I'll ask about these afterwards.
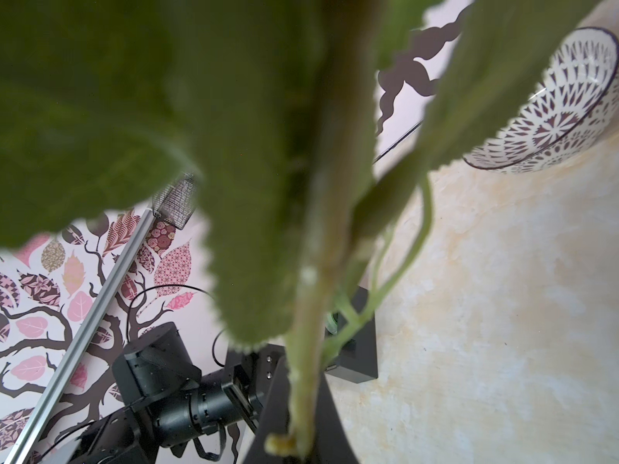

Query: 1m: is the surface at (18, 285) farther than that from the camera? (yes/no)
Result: no
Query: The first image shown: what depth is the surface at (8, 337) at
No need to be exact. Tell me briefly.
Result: Approximately 0.56m.
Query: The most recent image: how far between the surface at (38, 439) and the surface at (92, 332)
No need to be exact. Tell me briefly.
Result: approx 0.21m
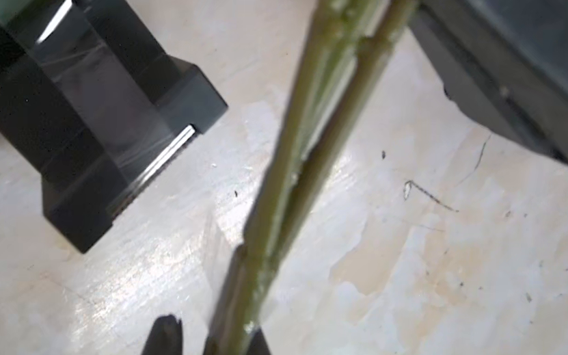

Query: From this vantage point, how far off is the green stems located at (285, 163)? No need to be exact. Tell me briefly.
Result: 0.07m, roughly.
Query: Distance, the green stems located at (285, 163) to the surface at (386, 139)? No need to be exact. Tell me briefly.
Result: 0.14m or so.
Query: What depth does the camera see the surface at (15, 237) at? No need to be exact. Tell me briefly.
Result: Roughly 0.14m.
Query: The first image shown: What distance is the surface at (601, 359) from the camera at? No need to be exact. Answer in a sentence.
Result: That's 0.18m.
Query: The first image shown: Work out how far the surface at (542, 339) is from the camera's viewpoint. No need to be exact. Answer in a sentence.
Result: Its depth is about 0.21m.
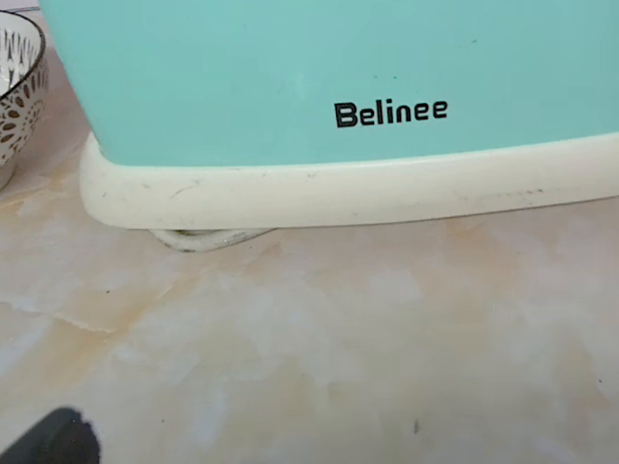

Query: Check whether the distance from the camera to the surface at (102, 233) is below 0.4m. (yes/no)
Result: yes
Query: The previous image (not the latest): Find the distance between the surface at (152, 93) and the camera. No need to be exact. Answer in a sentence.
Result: That's 0.09m.
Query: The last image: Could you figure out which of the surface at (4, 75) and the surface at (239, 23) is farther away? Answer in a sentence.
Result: The more distant is the surface at (4, 75).
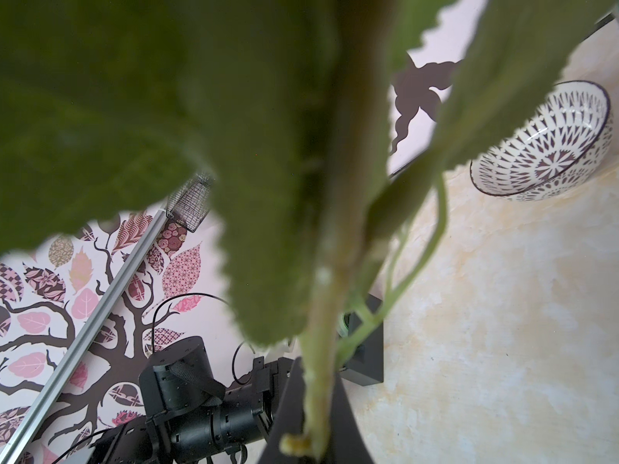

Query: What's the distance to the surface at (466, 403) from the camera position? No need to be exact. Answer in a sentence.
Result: It's about 0.26m away.
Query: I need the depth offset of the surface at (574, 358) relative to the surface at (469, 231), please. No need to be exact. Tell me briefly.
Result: Around -0.14m, I think.
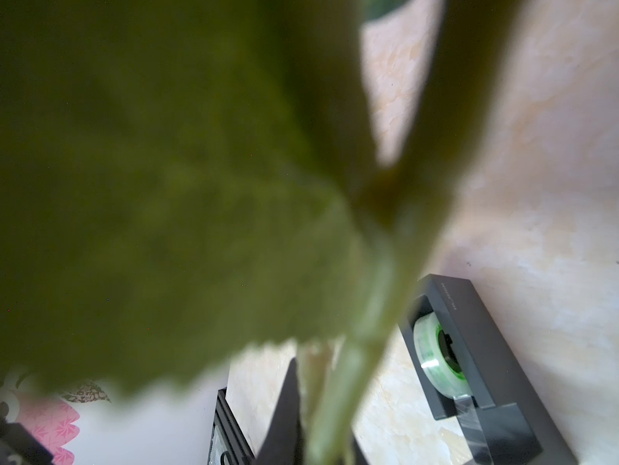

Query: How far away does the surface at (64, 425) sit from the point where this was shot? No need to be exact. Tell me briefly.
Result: Approximately 0.54m.
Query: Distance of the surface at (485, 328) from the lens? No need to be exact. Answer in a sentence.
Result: The camera is 0.19m from the surface at (485, 328).
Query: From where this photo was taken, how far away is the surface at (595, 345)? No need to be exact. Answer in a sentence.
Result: The camera is 0.16m from the surface at (595, 345).
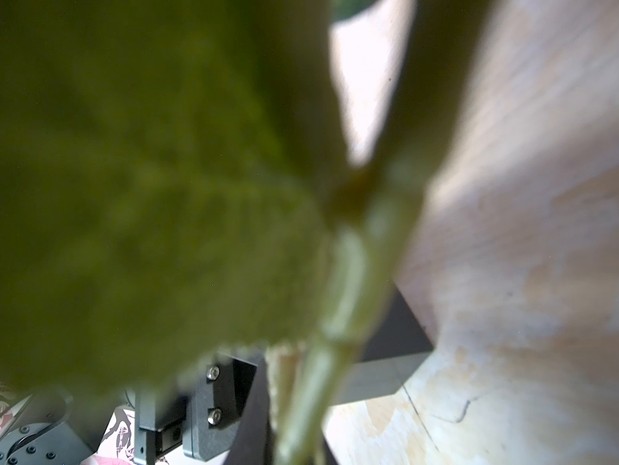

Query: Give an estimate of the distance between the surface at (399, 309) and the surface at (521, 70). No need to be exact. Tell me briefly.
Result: Looks like 0.10m.
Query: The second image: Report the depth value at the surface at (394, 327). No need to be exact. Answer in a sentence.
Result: It's roughly 0.23m from the lens.
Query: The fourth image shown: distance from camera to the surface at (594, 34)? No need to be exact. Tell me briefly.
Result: Roughly 0.30m from the viewpoint.
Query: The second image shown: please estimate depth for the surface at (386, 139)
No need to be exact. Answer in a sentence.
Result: I'd say 0.20m.
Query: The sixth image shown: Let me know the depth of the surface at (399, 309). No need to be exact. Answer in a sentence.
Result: Its depth is about 0.13m.
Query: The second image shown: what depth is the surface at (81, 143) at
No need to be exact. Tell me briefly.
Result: Roughly 0.09m from the viewpoint.
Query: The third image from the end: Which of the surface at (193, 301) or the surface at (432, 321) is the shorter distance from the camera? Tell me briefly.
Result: The surface at (432, 321), it seems.
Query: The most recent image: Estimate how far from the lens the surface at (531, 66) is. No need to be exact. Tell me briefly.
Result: About 0.08m from the camera.
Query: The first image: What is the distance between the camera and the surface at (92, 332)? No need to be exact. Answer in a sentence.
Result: It's 0.62m away.
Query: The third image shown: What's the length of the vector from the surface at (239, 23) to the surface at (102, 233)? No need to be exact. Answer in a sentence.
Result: It comes to 0.13m.
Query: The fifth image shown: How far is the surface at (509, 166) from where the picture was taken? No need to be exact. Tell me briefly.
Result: Looks like 0.21m.
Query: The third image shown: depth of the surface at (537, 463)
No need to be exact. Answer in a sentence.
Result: The camera is 0.20m from the surface at (537, 463).
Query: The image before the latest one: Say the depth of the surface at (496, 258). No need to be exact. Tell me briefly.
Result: Around 0.21m.
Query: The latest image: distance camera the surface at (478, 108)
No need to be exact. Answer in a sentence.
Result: I'd say 0.10m.
